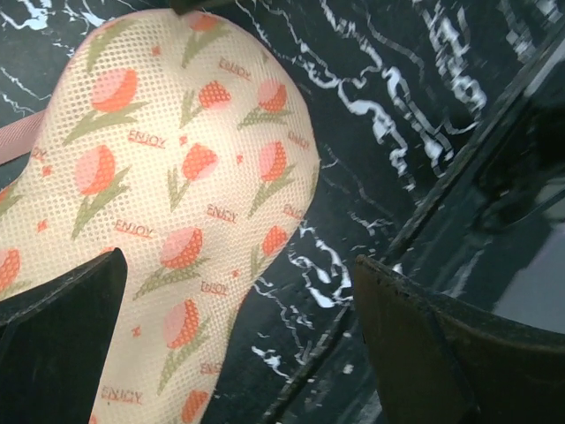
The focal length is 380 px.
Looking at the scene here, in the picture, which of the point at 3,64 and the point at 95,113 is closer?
the point at 95,113

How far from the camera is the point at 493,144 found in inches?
16.04

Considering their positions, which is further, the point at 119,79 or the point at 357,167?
the point at 357,167

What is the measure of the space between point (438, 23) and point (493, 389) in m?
0.396

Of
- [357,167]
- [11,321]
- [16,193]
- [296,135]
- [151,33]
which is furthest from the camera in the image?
[357,167]

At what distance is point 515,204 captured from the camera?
0.409m

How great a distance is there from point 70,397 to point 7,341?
0.036 metres

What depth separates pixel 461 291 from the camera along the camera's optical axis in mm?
379

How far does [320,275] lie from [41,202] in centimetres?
21.1

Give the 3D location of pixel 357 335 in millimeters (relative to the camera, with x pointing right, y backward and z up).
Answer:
(63, -333, -105)

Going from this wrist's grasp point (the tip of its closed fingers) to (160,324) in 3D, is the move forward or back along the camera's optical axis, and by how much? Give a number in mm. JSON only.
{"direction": "forward", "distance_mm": 68}

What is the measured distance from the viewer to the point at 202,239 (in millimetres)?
231

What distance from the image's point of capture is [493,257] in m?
0.401

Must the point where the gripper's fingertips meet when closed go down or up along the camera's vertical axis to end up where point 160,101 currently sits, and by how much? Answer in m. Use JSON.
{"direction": "up", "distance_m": 0.086}

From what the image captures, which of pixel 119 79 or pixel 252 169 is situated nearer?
pixel 119 79

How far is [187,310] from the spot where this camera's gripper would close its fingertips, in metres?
0.094

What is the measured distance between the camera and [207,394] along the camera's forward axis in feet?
0.756

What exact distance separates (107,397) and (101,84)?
0.174 meters

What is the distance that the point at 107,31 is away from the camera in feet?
0.679

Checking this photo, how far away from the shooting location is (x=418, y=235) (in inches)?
14.33

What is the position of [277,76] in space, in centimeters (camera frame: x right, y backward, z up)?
(-0.4, -26.7, 9.4)

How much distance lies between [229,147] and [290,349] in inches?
6.68

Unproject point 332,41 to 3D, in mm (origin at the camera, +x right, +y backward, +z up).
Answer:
(42, -332, 146)

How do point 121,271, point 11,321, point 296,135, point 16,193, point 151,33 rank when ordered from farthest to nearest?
point 296,135
point 151,33
point 16,193
point 121,271
point 11,321

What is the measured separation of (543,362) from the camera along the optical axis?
57 millimetres

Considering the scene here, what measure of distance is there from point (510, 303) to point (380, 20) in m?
0.306

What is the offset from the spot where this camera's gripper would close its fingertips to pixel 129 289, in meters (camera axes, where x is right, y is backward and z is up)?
(-0.069, -0.062, -0.024)
